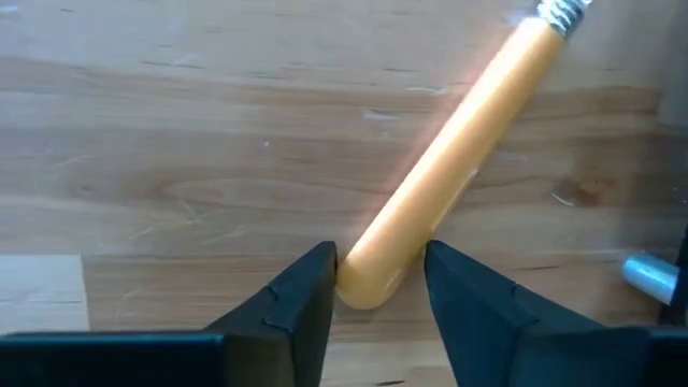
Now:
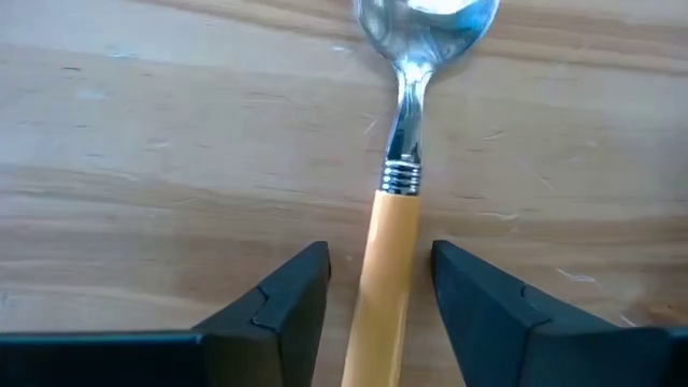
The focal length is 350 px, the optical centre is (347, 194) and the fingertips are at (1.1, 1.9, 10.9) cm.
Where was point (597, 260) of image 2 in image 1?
[528, 137]
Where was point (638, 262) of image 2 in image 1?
[568, 137]
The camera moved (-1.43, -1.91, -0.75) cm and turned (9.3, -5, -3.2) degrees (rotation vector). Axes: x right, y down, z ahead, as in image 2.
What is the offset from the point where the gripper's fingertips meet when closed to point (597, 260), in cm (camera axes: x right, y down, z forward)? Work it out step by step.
In image 1: (528, 137)
Lens distortion: small
Corrected for the turn = (528, 137) rotated by (-9.3, 5, 3.2) degrees = (568, 204)
Parallax in y = 204 - 260 = -56 px
Pixels from centre = 204 - 194 = 10 px
Depth = (focal length · move down - pixels from centre · move ahead) / parallax = (350 · (-1.91) - 10 · (-0.75)) / (-56) = (-668.5 - (-7.5)) / (-56) = -661 / (-56) = 11.8 cm
Right of the camera = (x - centre x) · depth / focal length = (597 - 347) · 11.8 / 350 = 8.4 cm
Down from the camera = (y - centre y) · depth / focal length = (260 - 194) · 11.8 / 350 = 2.2 cm
From the fingertips = (right, down, depth) - fingertips = (8.4, 2.2, 11.8) - (1.1, 1.9, 10.9) = (7.3, 0.3, 0.9) cm
If I closed now, would that point be between the fingertips? no
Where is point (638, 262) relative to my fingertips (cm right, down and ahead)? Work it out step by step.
In image 1: (568, 137)
Lens distortion: small
Corrected for the turn = (568, 137) rotated by (-9.3, 5, 3.2) degrees = (612, 206)
Parallax in y = 206 - 262 = -56 px
Pixels from centre = 206 - 194 = 12 px
Depth = (focal length · move down - pixels from centre · move ahead) / parallax = (350 · (-1.91) - 12 · (-0.75)) / (-56) = (-668.5 - (-9)) / (-56) = -659.5 / (-56) = 11.8 cm
Right of the camera = (x - centre x) · depth / focal length = (638 - 347) · 11.8 / 350 = 9.8 cm
Down from the camera = (y - centre y) · depth / focal length = (262 - 194) · 11.8 / 350 = 2.3 cm
From the fingertips = (right, down, depth) - fingertips = (9.8, 2.3, 11.8) - (1.1, 1.9, 10.9) = (8.7, 0.4, 0.9) cm
If I closed now, would that point be between the fingertips? no
